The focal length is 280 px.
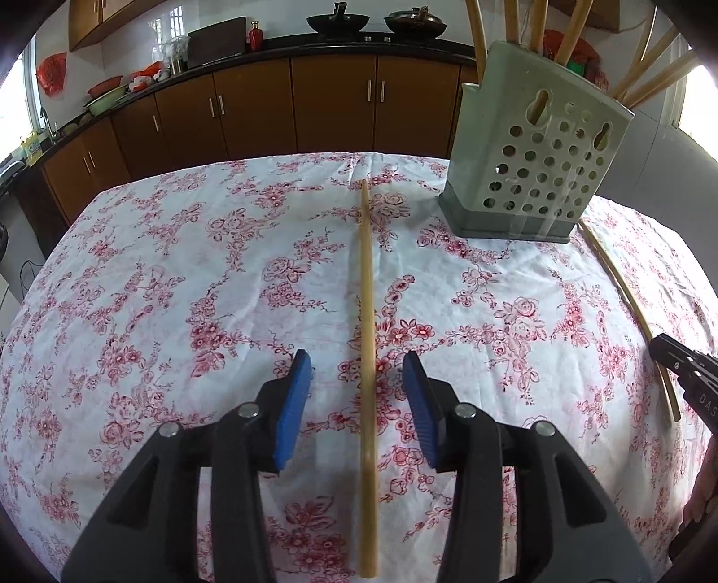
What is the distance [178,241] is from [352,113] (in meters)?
1.196

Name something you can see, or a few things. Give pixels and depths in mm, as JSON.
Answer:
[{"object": "flowered tablecloth", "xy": [179, 292], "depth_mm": 153}, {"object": "pale green perforated utensil holder", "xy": [538, 165], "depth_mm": 143}, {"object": "wooden chopstick", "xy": [367, 268], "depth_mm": 169}]

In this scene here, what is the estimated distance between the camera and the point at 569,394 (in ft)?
0.374

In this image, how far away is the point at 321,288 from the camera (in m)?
0.158

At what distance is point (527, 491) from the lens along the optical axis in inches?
1.93

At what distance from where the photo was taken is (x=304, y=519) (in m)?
0.083

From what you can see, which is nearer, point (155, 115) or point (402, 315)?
point (402, 315)

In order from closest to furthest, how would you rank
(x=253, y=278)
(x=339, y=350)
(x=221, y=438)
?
(x=221, y=438)
(x=339, y=350)
(x=253, y=278)

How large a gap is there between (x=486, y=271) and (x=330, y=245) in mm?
107

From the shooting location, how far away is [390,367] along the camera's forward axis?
0.129 m

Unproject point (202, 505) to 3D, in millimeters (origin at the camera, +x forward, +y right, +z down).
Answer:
(78, -68, 93)

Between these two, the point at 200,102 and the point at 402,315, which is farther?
the point at 200,102

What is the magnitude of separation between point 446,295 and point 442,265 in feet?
0.081

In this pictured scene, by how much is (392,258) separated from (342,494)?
137 millimetres

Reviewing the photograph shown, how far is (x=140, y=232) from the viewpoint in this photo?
0.195 metres

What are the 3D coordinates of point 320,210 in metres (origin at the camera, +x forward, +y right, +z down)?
(0.207, -0.029, -0.064)

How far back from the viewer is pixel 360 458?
101mm

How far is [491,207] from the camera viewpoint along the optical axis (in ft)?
0.575
